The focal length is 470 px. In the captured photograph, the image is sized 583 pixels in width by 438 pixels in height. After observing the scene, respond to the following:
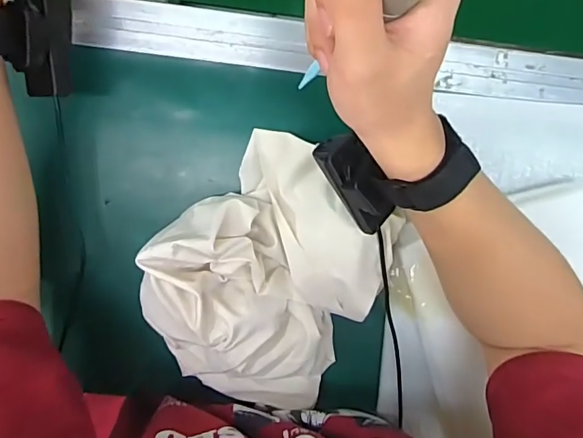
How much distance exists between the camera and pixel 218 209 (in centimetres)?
35.5

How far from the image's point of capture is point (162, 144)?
0.400 m

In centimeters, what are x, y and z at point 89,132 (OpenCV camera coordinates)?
(-16.9, -7.2, 39.6)

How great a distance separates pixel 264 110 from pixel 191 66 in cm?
6.8

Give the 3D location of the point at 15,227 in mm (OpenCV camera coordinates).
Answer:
(-194, 6, 334)

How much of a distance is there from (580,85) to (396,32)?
0.289m

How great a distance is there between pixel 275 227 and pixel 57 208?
190 millimetres

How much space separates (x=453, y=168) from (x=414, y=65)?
7.7 centimetres

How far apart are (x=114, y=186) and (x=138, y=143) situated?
0.042 metres

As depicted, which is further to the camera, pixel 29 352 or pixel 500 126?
pixel 500 126

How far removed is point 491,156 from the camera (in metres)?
0.405

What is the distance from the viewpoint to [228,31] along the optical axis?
390mm

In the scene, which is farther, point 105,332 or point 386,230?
point 105,332

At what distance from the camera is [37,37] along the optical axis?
1.015 ft

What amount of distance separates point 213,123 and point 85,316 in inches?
7.84

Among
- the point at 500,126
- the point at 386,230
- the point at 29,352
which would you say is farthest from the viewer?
the point at 500,126

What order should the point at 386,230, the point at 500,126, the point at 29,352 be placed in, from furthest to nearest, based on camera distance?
1. the point at 500,126
2. the point at 386,230
3. the point at 29,352

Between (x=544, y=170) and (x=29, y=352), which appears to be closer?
(x=29, y=352)

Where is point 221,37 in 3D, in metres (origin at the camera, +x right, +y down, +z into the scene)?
(-0.058, -0.149, 0.389)

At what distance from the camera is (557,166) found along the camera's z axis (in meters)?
0.410

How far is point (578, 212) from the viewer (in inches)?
16.08

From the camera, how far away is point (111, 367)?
0.432 meters

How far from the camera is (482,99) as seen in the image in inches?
15.53
